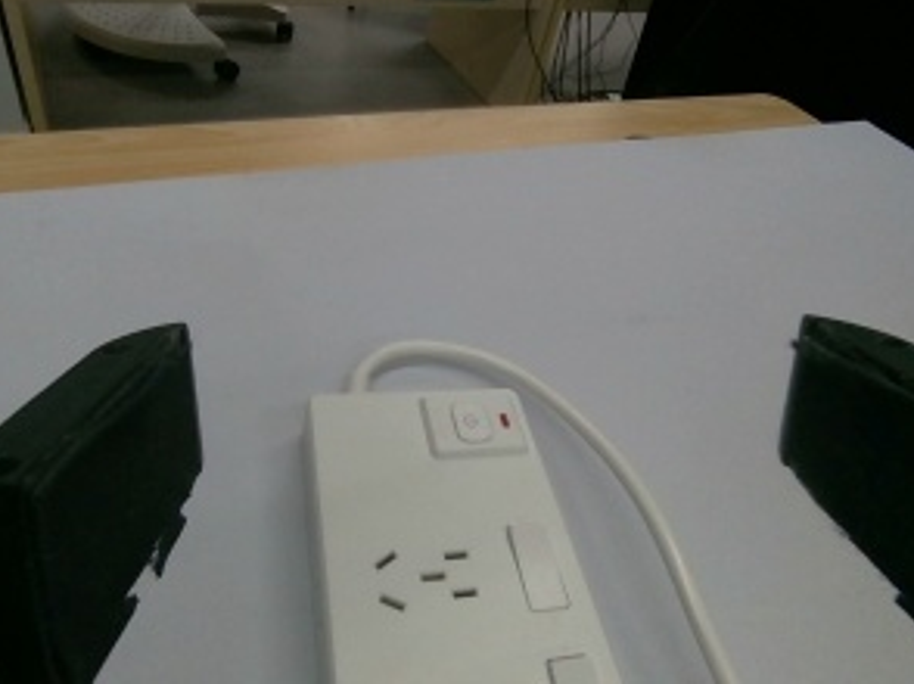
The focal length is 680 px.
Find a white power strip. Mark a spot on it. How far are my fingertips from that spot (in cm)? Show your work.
Where the fingertips would meet: at (481, 350), depth ≈ 11.2 cm
White power strip: at (455, 592), depth ≈ 20.9 cm
Forward = object depth - fingertip depth = 20.9 - 11.2 = 9.7 cm
Right of the fingertips ≈ 0.1 cm
Down from the fingertips ≈ 8.1 cm
Straight-line distance = √(forward² + right² + down²) = √(9.7² + 0.1² + 8.1²) = 12.6 cm
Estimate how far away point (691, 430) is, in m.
0.309
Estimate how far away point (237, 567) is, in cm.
22.8
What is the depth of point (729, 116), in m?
0.638
